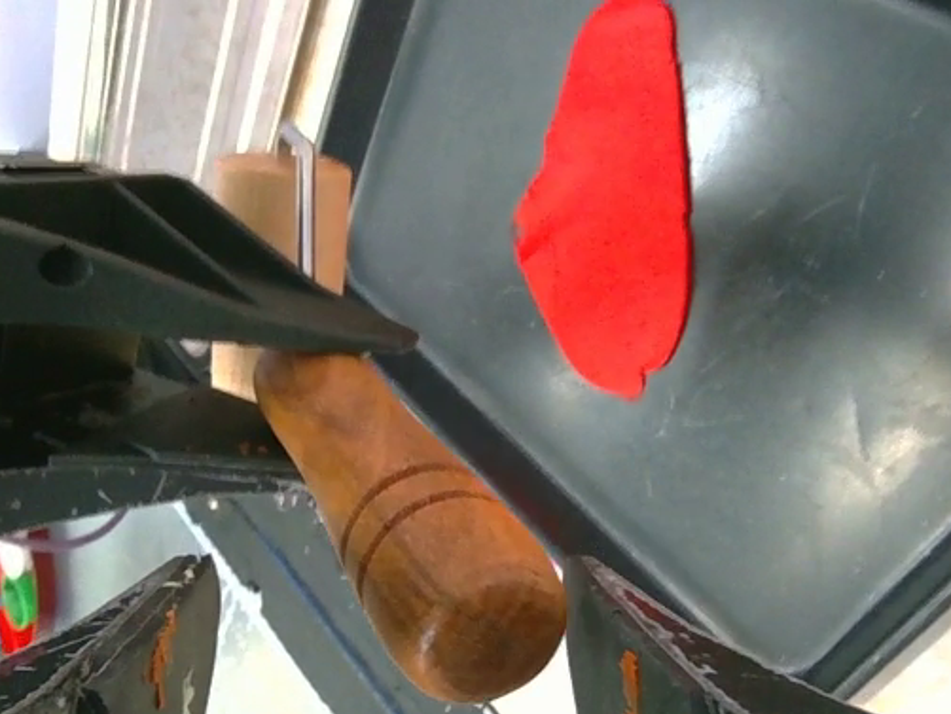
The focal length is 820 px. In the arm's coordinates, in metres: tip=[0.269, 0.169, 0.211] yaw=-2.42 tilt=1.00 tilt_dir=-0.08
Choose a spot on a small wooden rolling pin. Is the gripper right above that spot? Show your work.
Small wooden rolling pin: pixel (449, 567)
Going straight down, the gripper lands at: (816, 438)
Gap right in the image ≈ 0.027 m, after correcting for the viewing angle (in raw pixels, the point is left of the landing spot)
Gap up in the image ≈ 0.011 m, after correcting for the viewing angle (in raw pixels, the point is below the landing spot)
Image right, in the arm's axes = (cos(yaw), sin(yaw)) = (cos(-2.42), sin(-2.42)) = (-0.751, -0.661)
Image up, in the arm's axes = (-sin(yaw), cos(yaw)) = (0.661, -0.751)
Move = gap right × image right + gap up × image up = 0.027 × (-0.751, -0.661) + 0.011 × (0.661, -0.751) = (-0.013, -0.026) m
Goal = tip + move = (0.269, 0.169) + (-0.013, -0.026) = (0.256, 0.143) m
Distance to move = √((-0.013)² + (-0.026)²) = 0.029 m
Lined up (within 0.02 m)? 0.029 ≥ 0.02, so no
